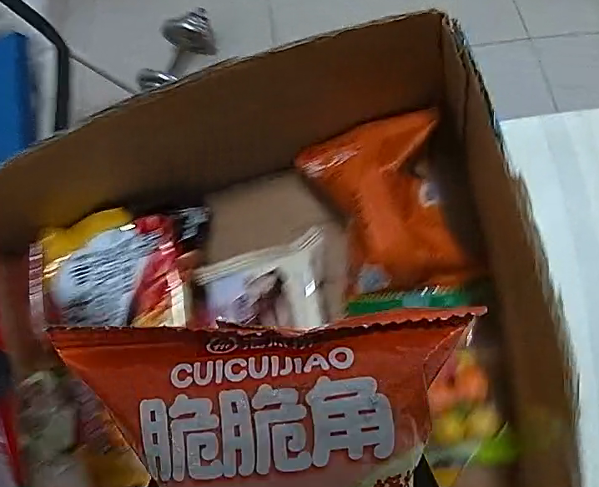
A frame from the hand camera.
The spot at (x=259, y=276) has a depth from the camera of 0.260 m.
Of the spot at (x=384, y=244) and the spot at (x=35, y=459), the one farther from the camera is the spot at (x=35, y=459).
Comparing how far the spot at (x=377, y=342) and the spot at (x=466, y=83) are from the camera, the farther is the spot at (x=466, y=83).
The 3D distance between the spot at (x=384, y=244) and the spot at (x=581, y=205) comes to 0.123 m.
